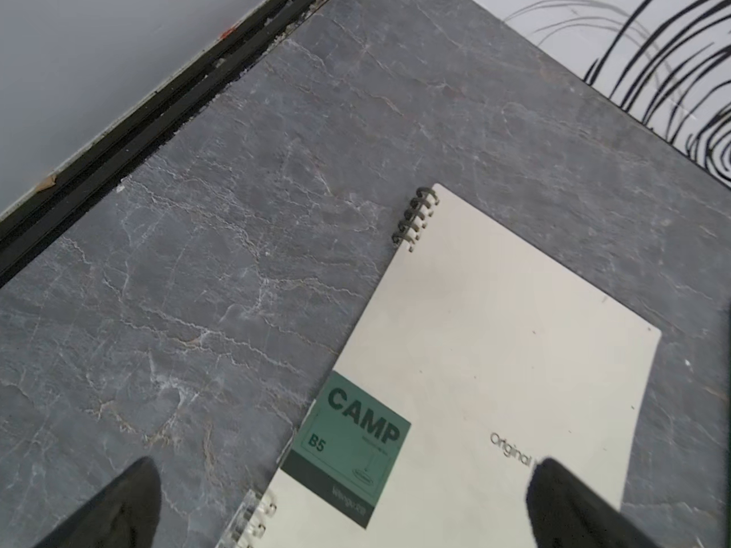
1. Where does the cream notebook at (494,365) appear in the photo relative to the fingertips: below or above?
above
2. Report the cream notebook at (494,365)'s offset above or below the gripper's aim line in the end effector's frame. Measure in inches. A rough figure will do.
3 inches down
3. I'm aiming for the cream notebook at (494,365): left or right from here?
right
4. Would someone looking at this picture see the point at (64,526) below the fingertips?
yes
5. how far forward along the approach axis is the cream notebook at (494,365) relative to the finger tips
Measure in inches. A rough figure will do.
5 inches
